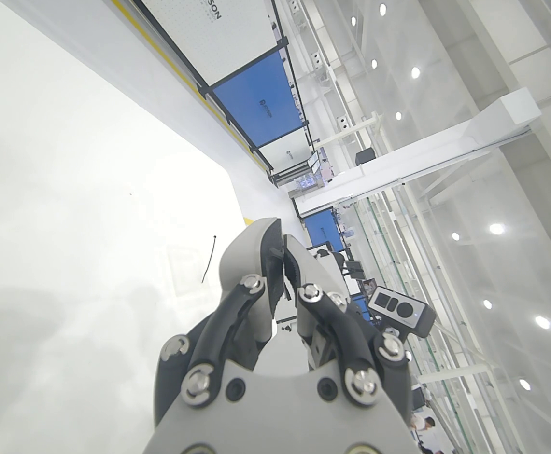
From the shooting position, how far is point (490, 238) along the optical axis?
310.7 centimetres

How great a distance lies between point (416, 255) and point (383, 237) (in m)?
0.769

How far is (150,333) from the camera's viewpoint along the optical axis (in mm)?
302

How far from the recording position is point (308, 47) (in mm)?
4965

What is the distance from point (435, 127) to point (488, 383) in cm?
457.6

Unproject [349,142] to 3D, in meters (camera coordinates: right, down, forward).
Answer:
(1.675, -1.917, 4.953)

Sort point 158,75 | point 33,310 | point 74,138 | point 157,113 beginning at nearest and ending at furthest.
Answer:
1. point 33,310
2. point 74,138
3. point 157,113
4. point 158,75

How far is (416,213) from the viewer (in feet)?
14.296

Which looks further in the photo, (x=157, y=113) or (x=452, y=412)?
(x=452, y=412)

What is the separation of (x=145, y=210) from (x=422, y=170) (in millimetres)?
3460

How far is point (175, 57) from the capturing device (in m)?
1.843

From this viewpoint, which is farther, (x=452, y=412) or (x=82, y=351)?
(x=452, y=412)

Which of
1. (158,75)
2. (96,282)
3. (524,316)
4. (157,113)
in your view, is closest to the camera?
(96,282)

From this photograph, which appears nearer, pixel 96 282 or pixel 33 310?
pixel 33 310

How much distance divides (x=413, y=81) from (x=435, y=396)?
20.072 ft

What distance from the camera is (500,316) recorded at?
10.682 ft

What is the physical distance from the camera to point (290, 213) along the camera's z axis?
12.696ft

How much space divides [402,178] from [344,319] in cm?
353.1

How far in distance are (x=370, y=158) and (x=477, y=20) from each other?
1.874 m

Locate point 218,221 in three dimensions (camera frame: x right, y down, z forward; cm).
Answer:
(-15.2, -1.5, 58.7)

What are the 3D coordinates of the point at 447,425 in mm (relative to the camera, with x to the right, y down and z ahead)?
(3462, 3983, 4024)

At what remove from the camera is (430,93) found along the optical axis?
3.291 meters

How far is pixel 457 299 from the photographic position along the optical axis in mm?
4113
